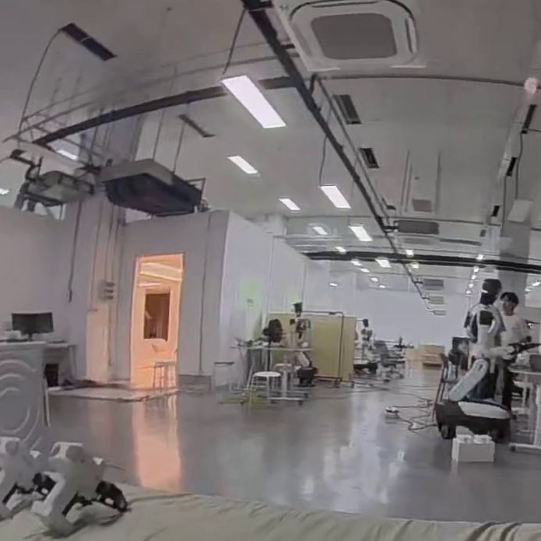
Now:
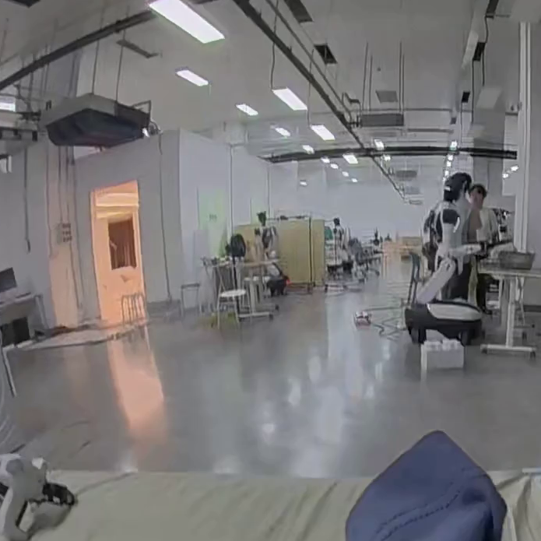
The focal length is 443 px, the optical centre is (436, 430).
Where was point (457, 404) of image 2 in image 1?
[488, 493]
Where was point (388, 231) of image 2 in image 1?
[411, 339]
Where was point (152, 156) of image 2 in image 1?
[199, 232]
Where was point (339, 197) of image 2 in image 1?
[367, 301]
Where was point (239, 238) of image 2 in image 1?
[276, 324]
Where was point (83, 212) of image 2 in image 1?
[127, 274]
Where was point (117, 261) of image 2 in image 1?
[150, 332]
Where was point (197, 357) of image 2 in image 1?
[222, 432]
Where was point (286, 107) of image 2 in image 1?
[329, 204]
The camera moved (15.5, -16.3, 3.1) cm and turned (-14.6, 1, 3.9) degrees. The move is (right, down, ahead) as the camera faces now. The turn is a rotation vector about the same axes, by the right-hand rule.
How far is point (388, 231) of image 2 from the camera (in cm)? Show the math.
Match in image 1: (411, 339)
Lens distortion: too large to triangulate
Estimated depth ≈ 657.1 cm
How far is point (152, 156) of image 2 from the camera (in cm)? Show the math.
Match in image 1: (199, 232)
Lens distortion: too large to triangulate
Estimated depth ≈ 506.5 cm
